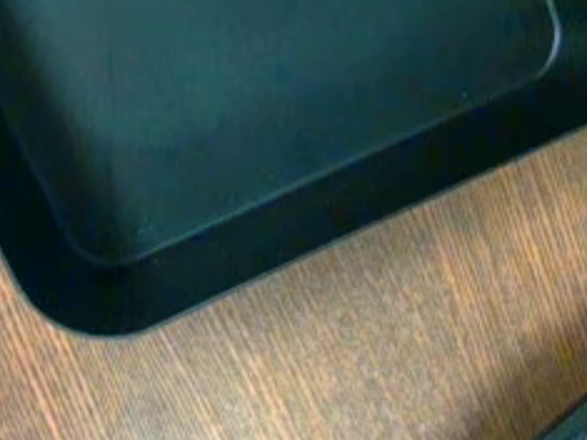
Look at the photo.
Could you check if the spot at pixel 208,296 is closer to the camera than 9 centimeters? No.
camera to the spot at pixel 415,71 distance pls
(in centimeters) About 25.2 centimeters.
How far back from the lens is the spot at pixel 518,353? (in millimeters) About 278 millimeters.
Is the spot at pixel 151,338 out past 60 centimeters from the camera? No.
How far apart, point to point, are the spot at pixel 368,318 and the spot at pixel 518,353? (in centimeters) About 5.5 centimeters.
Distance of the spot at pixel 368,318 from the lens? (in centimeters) About 26.6 centimeters.
